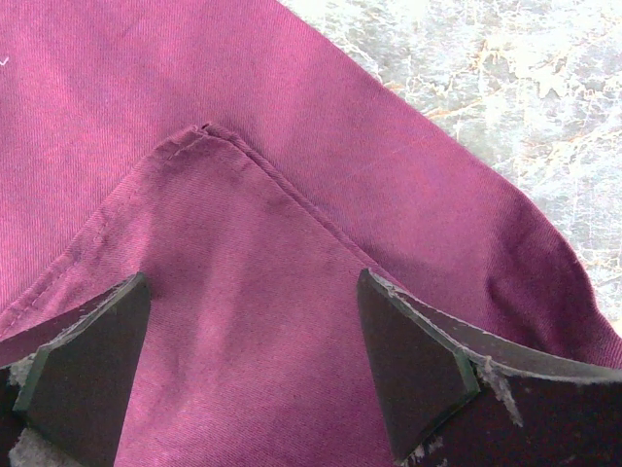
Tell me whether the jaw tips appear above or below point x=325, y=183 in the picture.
below
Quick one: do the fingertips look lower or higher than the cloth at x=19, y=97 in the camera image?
lower
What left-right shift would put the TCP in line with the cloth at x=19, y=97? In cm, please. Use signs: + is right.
-7.2
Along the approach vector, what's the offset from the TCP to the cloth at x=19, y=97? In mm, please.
34
